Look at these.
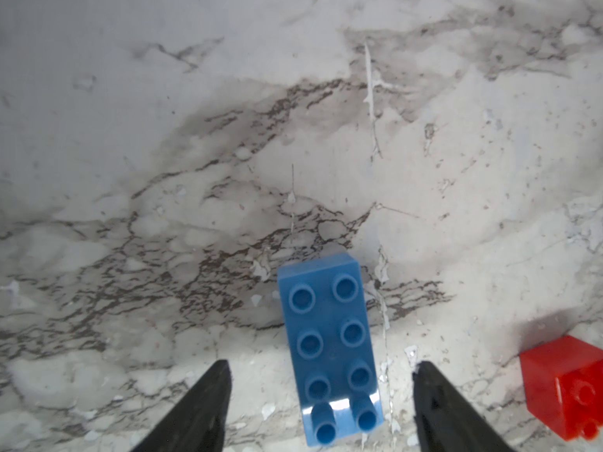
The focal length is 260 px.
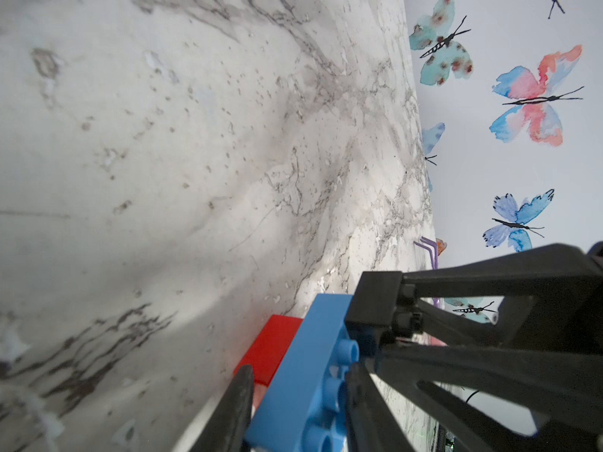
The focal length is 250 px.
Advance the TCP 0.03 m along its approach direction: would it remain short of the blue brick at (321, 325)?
no
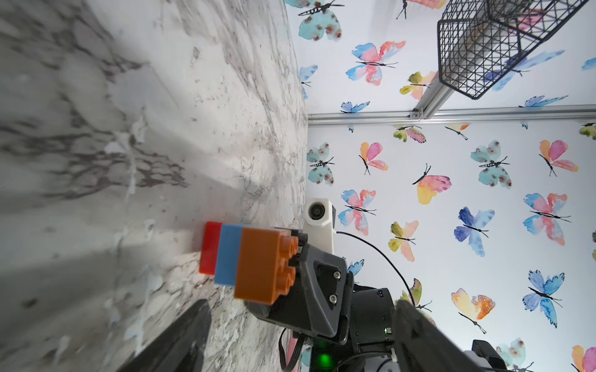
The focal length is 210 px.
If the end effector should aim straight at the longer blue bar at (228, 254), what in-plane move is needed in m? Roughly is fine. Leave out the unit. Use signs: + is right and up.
(-0.04, +0.01)
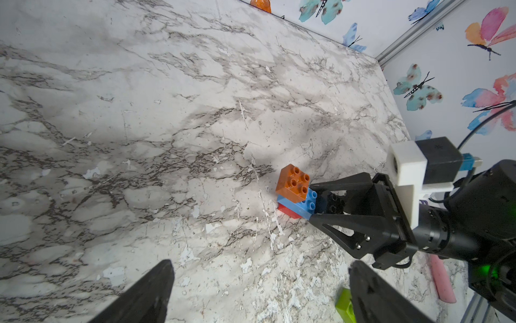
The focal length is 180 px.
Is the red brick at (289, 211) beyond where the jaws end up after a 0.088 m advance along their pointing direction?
yes
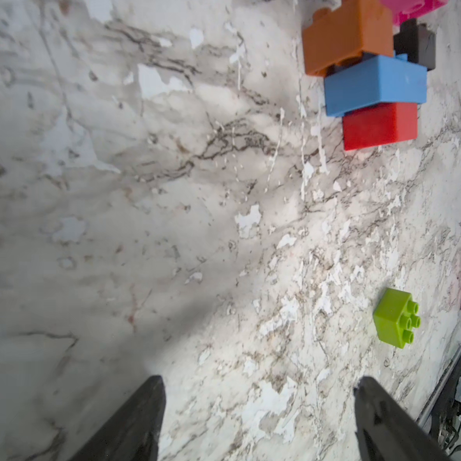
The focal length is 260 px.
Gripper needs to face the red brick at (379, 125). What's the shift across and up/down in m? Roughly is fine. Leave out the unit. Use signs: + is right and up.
(+0.07, +0.07)
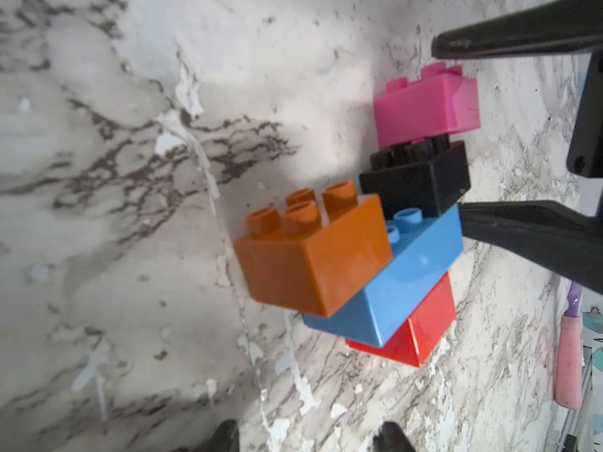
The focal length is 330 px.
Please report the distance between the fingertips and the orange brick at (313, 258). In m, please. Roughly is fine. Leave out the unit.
0.05
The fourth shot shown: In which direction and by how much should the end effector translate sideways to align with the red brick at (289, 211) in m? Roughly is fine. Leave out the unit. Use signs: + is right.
+0.04
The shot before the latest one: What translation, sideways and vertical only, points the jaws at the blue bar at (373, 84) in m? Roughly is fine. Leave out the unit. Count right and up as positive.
(+0.06, +0.09)
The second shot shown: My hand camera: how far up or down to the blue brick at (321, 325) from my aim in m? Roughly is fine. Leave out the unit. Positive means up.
+0.01
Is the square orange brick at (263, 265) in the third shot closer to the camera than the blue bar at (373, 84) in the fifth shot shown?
yes
